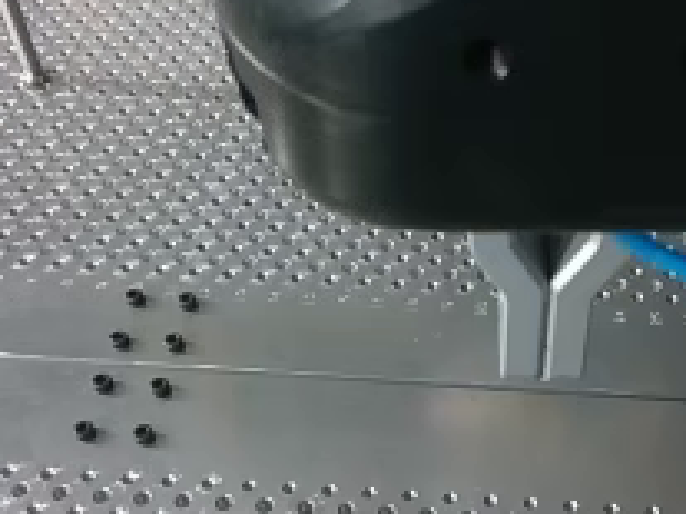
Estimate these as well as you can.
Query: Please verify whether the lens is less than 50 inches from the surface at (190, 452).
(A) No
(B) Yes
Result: (B) Yes
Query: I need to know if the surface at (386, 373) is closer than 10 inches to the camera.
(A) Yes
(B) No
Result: (B) No
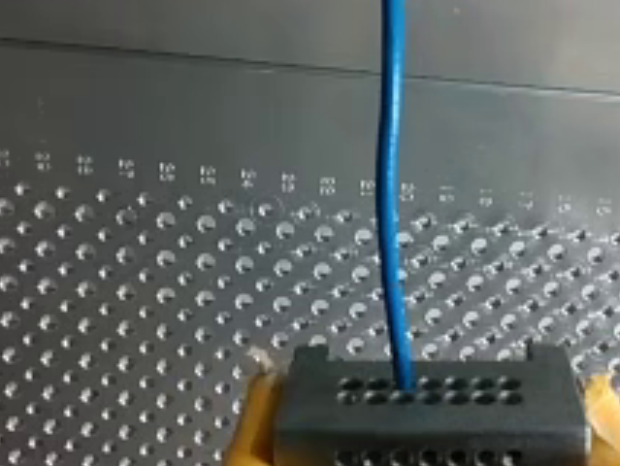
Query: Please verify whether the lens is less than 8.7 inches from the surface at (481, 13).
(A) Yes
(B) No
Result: (B) No
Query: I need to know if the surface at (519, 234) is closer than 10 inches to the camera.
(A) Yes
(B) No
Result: (B) No
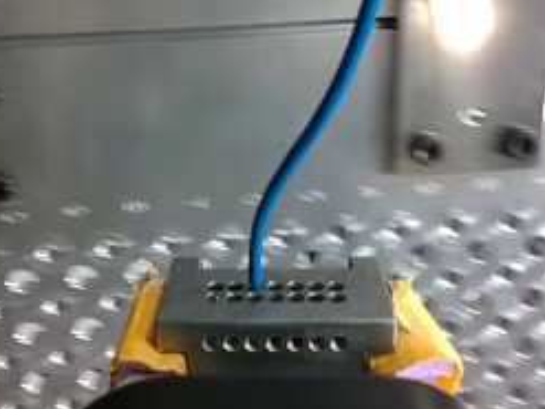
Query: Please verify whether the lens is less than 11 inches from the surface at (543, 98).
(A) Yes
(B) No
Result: (A) Yes
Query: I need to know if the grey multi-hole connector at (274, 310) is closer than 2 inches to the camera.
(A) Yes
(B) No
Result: (B) No
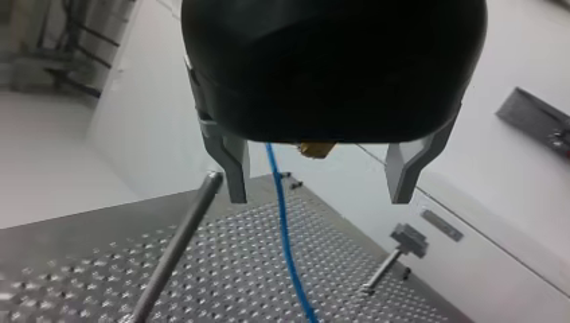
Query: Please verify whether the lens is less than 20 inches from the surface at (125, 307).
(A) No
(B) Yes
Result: (B) Yes
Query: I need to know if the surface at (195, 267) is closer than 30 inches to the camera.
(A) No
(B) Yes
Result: (B) Yes
